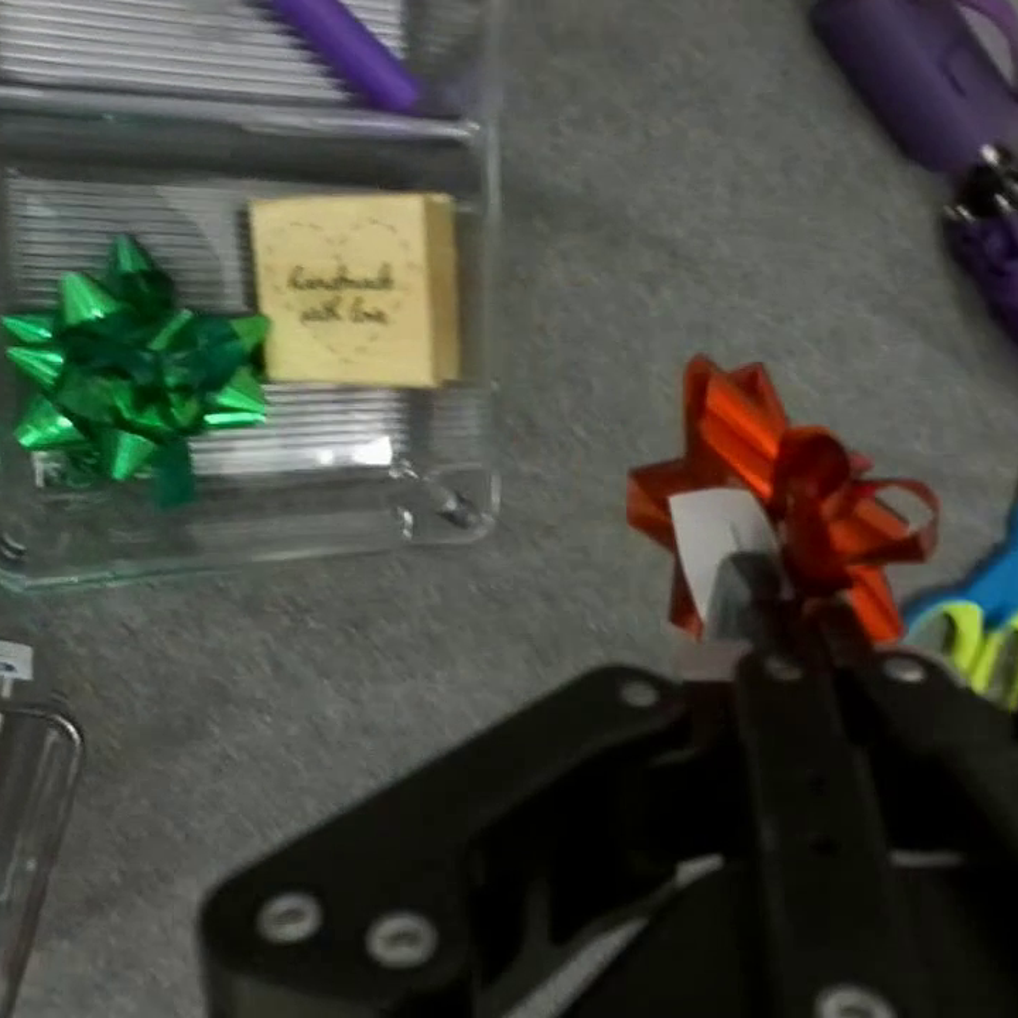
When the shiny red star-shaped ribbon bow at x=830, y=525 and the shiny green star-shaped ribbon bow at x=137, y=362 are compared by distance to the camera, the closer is the shiny red star-shaped ribbon bow.
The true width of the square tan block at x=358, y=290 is 6 cm.
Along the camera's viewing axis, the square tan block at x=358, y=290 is 28 cm out.
